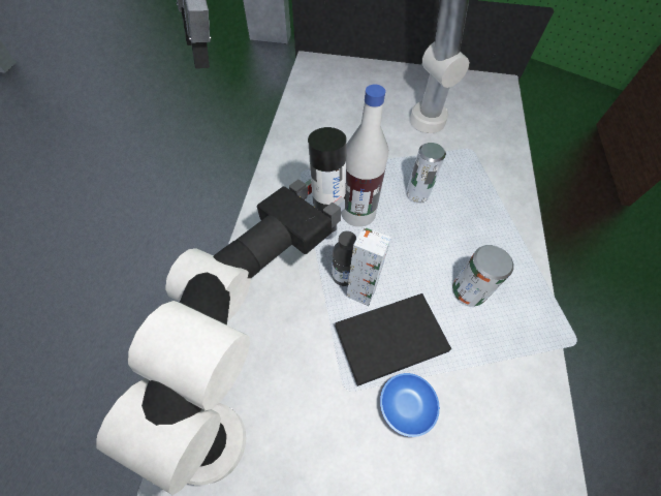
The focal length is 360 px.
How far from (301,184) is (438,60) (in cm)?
43.3

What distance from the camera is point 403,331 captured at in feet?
2.087

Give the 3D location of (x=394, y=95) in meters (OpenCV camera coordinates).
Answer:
(0.176, -0.421, 1.003)

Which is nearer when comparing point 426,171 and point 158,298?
point 426,171

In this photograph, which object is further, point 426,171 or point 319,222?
point 426,171

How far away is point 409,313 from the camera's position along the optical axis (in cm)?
65.3

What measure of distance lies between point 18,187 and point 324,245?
182.0 cm

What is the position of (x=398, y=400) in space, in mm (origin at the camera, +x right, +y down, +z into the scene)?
(111, 249, 593)

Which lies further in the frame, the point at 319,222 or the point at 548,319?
the point at 548,319

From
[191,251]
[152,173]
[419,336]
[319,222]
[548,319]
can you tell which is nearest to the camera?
[191,251]

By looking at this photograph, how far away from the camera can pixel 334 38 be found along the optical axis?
105.6 cm

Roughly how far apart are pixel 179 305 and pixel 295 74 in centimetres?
86.1

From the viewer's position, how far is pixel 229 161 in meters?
1.857

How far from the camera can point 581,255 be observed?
5.260 feet

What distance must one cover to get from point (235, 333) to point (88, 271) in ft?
4.824

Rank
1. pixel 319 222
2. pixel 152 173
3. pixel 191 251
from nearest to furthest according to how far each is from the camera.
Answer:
pixel 191 251 < pixel 319 222 < pixel 152 173

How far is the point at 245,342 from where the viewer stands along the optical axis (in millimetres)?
395

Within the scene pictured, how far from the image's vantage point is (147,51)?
7.680ft

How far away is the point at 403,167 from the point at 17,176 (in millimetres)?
1954

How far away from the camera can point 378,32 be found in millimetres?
1021

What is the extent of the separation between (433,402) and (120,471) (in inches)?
44.08

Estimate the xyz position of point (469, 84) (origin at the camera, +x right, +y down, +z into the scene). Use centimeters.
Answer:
(39.6, -46.7, 103.4)

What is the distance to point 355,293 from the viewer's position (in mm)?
660
